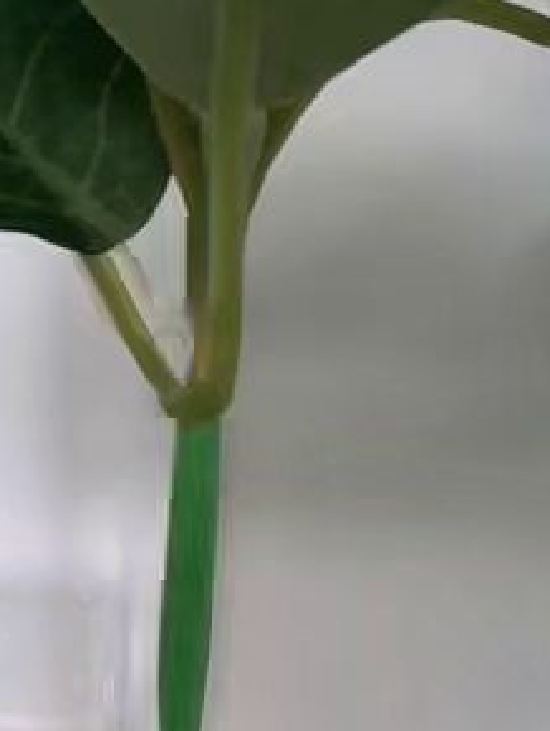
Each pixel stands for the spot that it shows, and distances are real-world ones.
The direct distance between the spot at (389,394) and the spot at (117,460) works out to 8.6 cm.
The spot at (500,578) and the spot at (147,265) are 15.0 cm apart.
The segment joining the spot at (336,568) and the spot at (44,717) has a length of 10.9 cm.
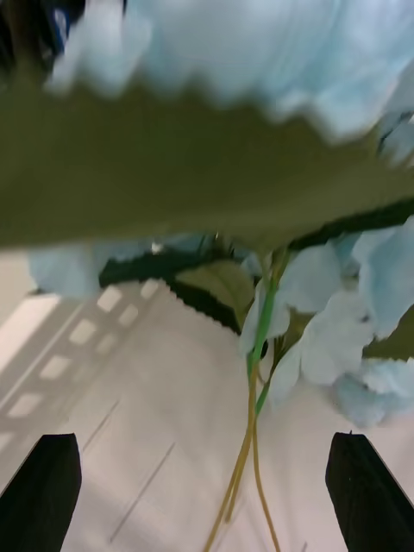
The direct distance between the spot at (158,292) and the box at (164,379) works out to 6.8 cm.
The spot at (301,461) and the spot at (70,313) are 19.0 cm apart.
The segment joining the spot at (187,336) and the spot at (152,452) has a length of 8.7 cm.
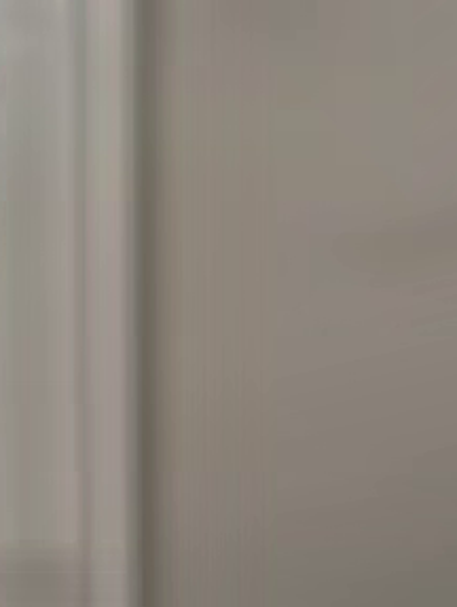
The direct distance between the spot at (422,305) and the box wall at (115,297) works out to 11.9 cm.
The spot at (174,297) and the spot at (261,396) are 5.0 cm apart.
The segment joining the spot at (117,316) and the spot at (13,130) has a length of 7.5 cm.
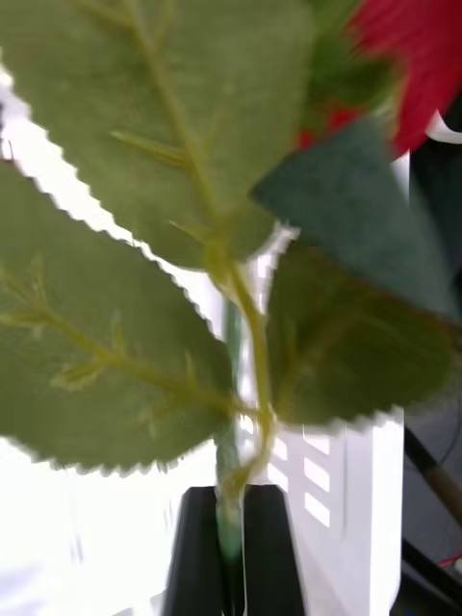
The direct distance between the spot at (309,463) and the spot at (137,523) works out to 12.5 cm.
The spot at (289,444) and the spot at (86,478) are 13.4 cm apart.
The segment joining the spot at (120,483) and the spot at (318,577) has a length of 14.6 cm.
